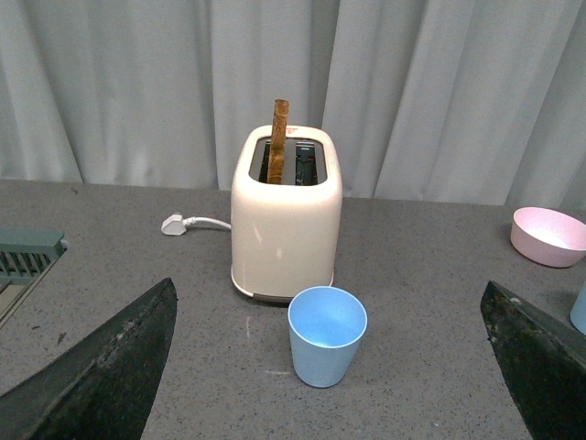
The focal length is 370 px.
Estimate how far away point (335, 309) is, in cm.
39.6
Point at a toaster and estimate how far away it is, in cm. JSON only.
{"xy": [286, 224], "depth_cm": 40.0}
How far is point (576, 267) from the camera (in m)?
0.577
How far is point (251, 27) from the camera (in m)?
0.557
